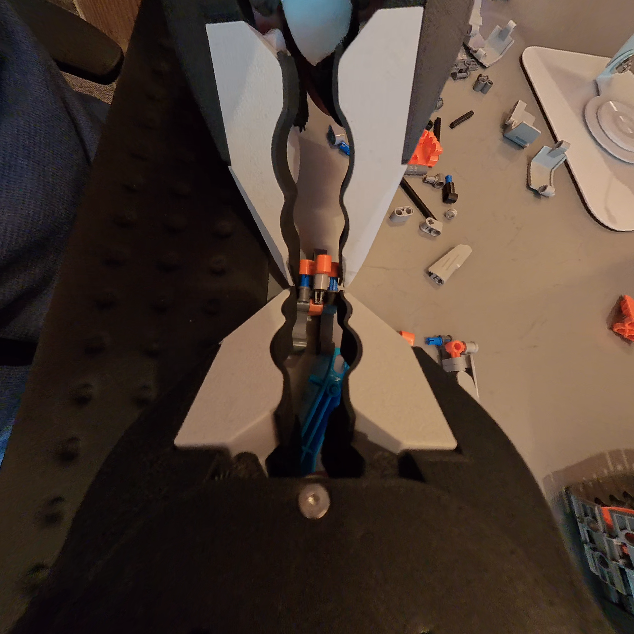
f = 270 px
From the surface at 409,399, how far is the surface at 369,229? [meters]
0.077m
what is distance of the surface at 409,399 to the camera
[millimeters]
74mm
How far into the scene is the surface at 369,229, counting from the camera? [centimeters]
11.9cm
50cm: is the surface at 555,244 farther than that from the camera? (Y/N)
N
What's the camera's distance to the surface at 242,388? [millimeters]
76mm
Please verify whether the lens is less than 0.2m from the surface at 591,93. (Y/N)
N
